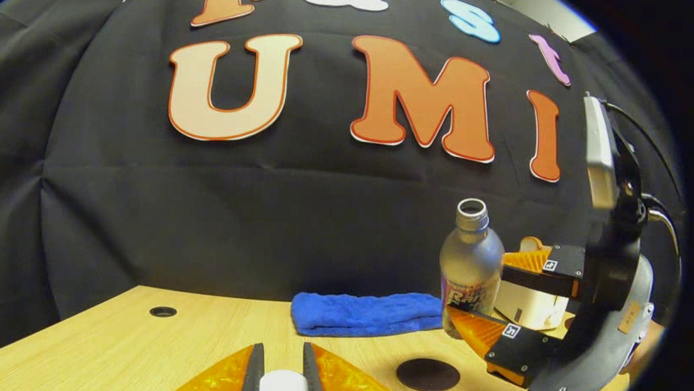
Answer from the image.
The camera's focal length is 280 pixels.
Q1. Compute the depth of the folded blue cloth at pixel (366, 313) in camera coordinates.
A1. That's 50.6 cm.

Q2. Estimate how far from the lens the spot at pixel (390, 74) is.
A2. 59.3 cm, roughly.

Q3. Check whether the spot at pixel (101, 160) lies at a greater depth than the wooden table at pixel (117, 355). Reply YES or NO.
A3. YES.

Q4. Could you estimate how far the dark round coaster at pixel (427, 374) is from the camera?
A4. I'd estimate 30.0 cm.

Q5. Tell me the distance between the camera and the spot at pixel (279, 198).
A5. Roughly 58.4 cm.

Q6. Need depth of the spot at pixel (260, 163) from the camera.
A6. Approximately 57.4 cm.

